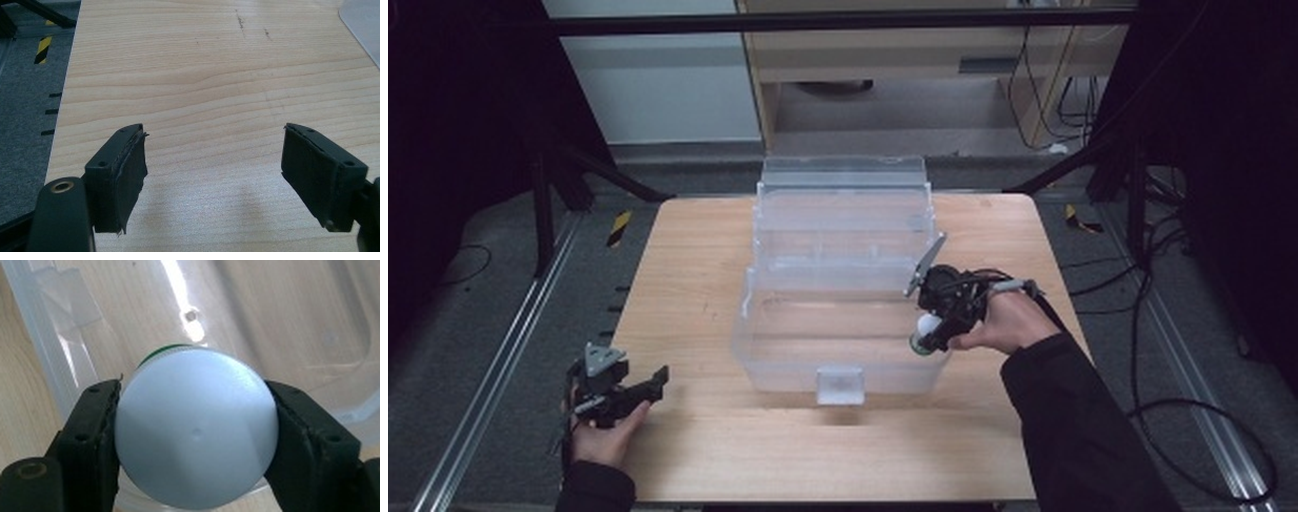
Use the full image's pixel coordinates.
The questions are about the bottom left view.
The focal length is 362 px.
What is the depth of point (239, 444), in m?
0.086
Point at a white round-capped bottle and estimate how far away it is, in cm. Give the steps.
Location: (195, 428)
Opposite edges: (196, 347), (196, 509)
Size in pixels = 509 - 347 = 162 px
Physical size ≈ 3.9 cm
Depth = focal length * physical size / size in pixels = 362 * 3.9 / 162 = 8.7 cm
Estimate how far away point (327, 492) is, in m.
0.072
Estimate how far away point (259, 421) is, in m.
0.087
